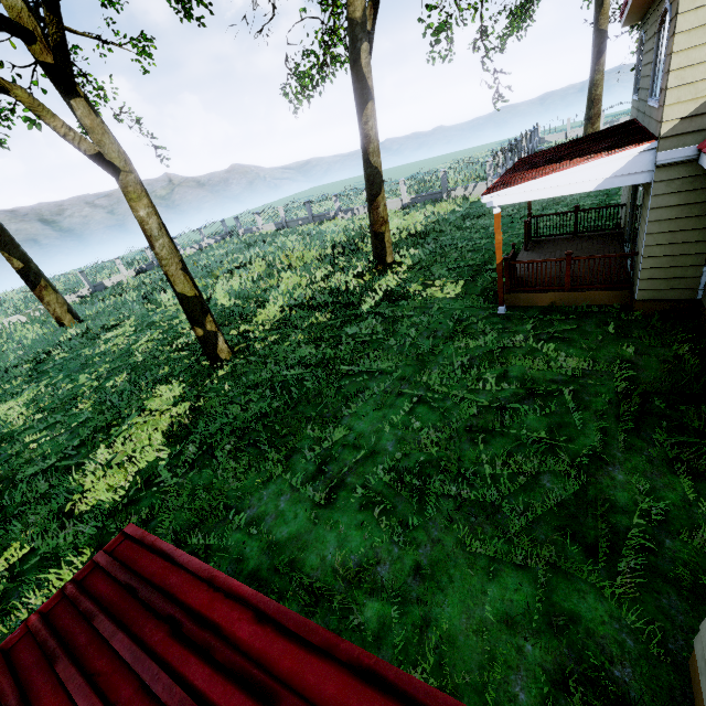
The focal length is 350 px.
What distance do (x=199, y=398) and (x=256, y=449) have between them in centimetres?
328

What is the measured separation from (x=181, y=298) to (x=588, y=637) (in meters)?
11.4

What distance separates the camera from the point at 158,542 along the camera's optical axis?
73.7 inches

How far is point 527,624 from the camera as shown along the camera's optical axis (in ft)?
12.5

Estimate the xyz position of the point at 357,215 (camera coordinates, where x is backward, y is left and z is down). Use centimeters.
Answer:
(-3017, -42, -1174)

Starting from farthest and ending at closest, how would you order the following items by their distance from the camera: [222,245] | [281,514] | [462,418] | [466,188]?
1. [222,245]
2. [466,188]
3. [462,418]
4. [281,514]

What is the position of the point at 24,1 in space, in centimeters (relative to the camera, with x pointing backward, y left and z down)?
(-795, 739, -791)

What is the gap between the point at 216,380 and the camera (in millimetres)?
10664

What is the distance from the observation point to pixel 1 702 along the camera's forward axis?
1390 mm

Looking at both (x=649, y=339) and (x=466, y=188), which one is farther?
(x=466, y=188)

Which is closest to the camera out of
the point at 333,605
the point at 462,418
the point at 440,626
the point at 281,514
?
the point at 440,626

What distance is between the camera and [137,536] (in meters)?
1.97

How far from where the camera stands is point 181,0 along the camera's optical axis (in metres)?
11.0

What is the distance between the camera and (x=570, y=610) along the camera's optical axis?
12.5 ft

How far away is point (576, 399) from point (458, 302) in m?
5.29

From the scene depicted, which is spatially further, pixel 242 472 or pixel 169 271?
pixel 169 271

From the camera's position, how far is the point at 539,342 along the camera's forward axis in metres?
8.20

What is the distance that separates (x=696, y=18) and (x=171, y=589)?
9.82 m

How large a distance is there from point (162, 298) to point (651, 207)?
74.1 feet

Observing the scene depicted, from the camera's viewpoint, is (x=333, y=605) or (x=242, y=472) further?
(x=242, y=472)

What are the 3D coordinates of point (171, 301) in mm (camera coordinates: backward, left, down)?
(-19906, 10233, -2893)

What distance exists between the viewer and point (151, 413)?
990cm

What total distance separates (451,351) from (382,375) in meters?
1.85
